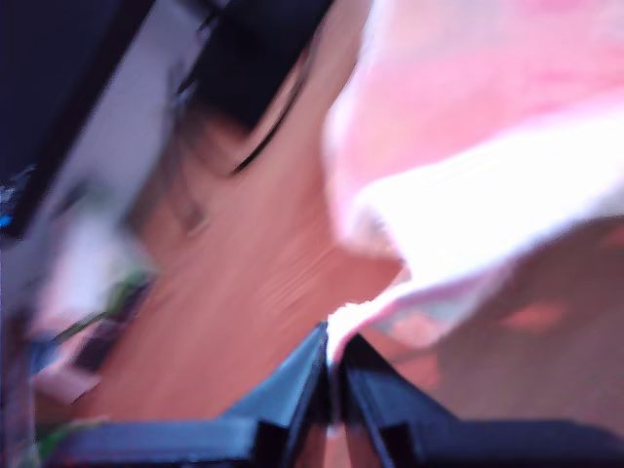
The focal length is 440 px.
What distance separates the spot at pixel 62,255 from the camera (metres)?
0.41 metres

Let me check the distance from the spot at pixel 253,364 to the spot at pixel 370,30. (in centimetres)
25 centimetres

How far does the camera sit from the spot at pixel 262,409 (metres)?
0.08 metres

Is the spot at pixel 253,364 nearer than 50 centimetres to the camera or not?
Yes

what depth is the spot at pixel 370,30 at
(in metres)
0.33 metres

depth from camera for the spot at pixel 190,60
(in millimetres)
491 millimetres

